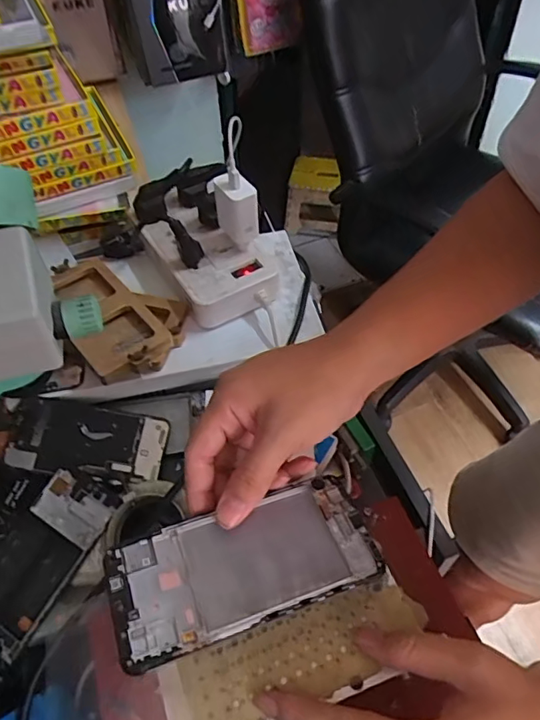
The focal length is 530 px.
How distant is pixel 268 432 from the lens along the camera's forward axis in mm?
320

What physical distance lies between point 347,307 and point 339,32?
0.927 metres

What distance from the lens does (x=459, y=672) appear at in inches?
11.16

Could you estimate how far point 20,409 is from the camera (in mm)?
517

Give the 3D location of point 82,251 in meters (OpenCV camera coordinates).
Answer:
(-0.259, -0.149, 0.728)

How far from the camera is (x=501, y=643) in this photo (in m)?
1.165

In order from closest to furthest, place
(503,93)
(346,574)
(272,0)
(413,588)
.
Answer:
(346,574) < (413,588) < (272,0) < (503,93)

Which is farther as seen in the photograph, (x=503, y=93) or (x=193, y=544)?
(x=503, y=93)

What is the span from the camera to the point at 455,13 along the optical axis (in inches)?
44.74

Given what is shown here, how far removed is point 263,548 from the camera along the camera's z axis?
1.045 feet

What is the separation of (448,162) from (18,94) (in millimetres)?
1095

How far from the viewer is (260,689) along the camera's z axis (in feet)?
1.029

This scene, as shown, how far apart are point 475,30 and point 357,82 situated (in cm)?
38.5

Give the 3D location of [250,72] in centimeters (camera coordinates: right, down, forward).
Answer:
(-4.2, -61.9, 113.9)

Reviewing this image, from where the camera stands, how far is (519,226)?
402mm

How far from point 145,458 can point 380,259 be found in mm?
990

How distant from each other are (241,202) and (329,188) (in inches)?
62.60

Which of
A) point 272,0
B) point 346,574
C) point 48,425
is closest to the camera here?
point 346,574

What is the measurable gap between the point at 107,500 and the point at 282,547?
209 mm

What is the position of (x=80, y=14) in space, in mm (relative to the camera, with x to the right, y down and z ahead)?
(-369, -671, 1024)

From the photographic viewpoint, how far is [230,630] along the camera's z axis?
0.286 m

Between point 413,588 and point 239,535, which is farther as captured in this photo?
point 413,588

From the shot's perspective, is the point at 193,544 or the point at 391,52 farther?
the point at 391,52
